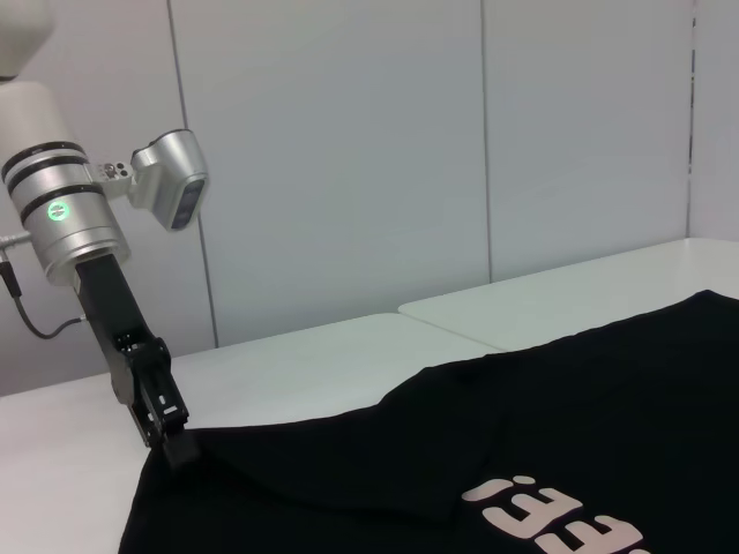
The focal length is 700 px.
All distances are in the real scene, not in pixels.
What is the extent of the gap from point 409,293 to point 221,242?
0.880ft

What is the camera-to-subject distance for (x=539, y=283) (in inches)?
38.25

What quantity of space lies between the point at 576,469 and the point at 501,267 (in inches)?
22.87

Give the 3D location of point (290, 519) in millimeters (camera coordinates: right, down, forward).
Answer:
(-51, 143, 419)

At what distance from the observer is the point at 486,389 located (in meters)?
0.599

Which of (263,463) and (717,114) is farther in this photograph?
(717,114)

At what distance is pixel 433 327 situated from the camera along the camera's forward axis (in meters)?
0.808

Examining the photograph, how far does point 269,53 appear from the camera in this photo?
818 mm

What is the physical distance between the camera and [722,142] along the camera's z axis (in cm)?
109.0

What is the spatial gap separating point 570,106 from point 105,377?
28.39 inches

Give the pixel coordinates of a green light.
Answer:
(59, 214)

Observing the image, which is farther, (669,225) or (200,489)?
(669,225)

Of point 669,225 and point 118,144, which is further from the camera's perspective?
point 669,225

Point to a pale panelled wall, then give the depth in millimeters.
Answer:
(348,151), 880 millimeters

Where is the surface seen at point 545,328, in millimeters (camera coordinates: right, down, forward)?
(186, 54, 771)

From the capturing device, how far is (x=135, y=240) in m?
0.790

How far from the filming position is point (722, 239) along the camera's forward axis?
112.3 centimetres

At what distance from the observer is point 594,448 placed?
481mm

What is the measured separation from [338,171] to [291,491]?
0.507 metres
